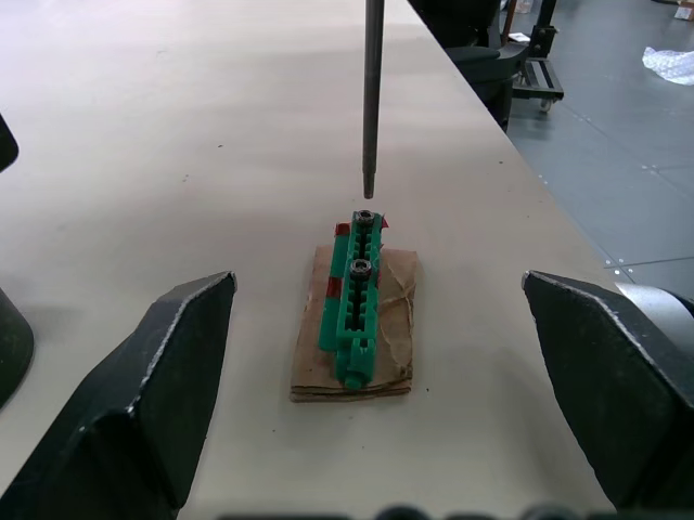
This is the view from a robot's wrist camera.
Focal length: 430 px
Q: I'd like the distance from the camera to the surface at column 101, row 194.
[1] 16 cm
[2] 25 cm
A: [1] 16 cm
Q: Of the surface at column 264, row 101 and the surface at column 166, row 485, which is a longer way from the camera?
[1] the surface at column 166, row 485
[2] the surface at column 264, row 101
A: [2] the surface at column 264, row 101
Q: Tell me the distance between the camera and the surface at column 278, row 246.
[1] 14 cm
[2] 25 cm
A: [1] 14 cm
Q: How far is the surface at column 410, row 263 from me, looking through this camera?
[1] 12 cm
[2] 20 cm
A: [1] 12 cm
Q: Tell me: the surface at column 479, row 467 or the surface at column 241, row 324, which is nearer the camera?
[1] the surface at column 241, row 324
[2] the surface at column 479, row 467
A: [2] the surface at column 479, row 467
